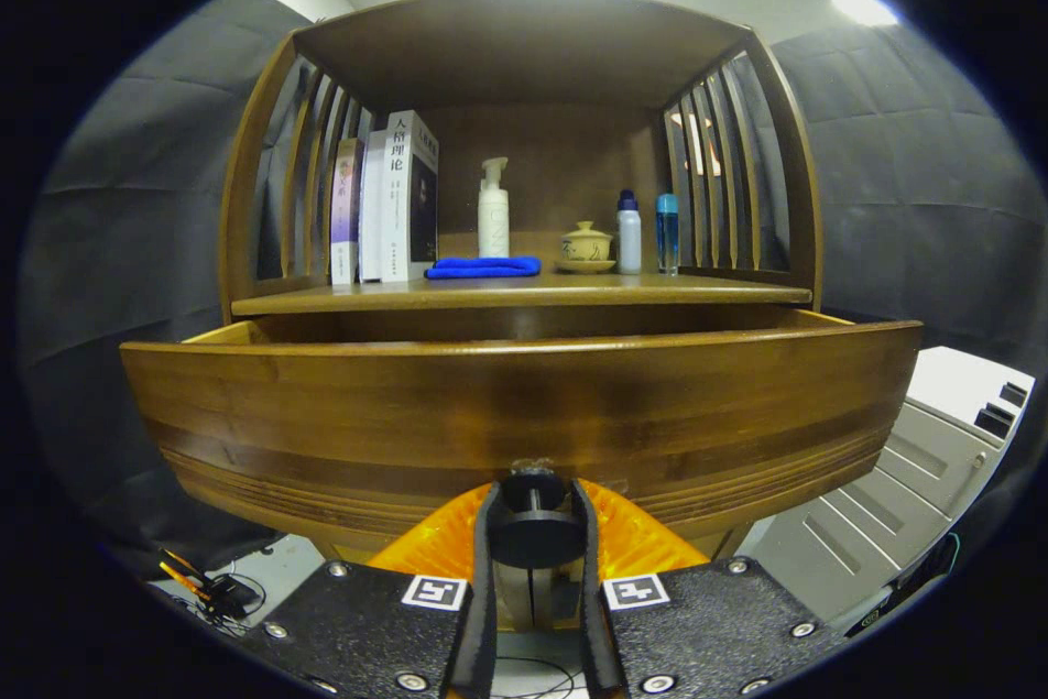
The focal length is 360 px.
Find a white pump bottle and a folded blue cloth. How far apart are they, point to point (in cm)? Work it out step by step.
White pump bottle: pixel (494, 214), depth ≈ 47.0 cm
Folded blue cloth: pixel (482, 268), depth ≈ 44.2 cm
Offset in the image plane ≈ 9.6 cm
Depth offset = 47.0 − 44.2 = 2.8 cm
Total distance = √(offset in the image plane² + depth offset²) = √(9.6² + 2.8²) = 10.0 cm
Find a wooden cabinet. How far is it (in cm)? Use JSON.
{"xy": [527, 144], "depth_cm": 54.1}
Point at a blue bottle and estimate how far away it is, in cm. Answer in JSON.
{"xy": [666, 232], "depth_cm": 50.7}
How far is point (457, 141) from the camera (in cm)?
53.2
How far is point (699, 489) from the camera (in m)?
0.159
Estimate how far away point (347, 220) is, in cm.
41.2
